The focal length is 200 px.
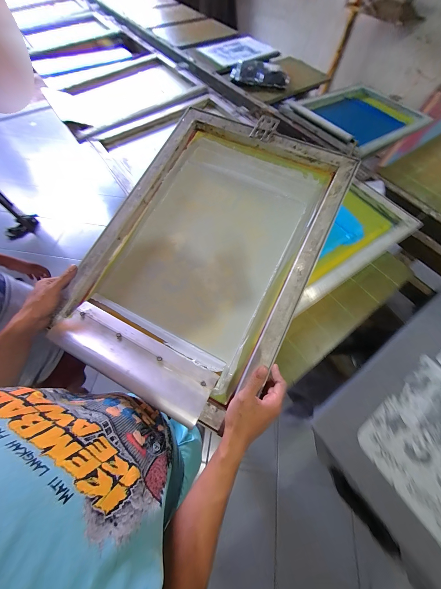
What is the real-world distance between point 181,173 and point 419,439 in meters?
0.860

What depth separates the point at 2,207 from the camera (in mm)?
1659

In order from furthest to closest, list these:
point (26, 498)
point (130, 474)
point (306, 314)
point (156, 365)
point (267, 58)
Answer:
point (267, 58) > point (306, 314) > point (156, 365) > point (130, 474) > point (26, 498)

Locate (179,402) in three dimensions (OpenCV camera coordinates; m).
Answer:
(-0.073, 0.188, 0.358)

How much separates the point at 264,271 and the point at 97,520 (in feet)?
1.408

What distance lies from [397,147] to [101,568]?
294.3 centimetres

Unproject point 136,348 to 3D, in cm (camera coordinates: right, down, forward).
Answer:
(-16.4, 10.4, 39.9)

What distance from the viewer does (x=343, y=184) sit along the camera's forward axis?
47.4cm

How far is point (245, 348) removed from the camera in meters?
0.420

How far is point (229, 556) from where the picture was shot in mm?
1045

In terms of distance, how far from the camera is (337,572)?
988 millimetres

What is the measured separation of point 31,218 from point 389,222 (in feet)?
8.320

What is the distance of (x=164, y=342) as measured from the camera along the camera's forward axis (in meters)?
0.418

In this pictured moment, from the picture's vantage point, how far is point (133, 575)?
6.88 inches

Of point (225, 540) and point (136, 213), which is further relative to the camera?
point (225, 540)

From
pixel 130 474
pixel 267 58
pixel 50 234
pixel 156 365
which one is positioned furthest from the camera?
pixel 50 234

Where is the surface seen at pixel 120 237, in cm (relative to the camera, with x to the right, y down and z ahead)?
(-23.5, -13.5, 48.3)

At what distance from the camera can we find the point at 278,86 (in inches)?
46.99

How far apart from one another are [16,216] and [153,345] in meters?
2.207

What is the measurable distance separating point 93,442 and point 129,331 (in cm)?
20.7

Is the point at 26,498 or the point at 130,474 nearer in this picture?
the point at 26,498

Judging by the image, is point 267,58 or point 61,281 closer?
point 61,281

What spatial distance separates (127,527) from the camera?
7.59 inches
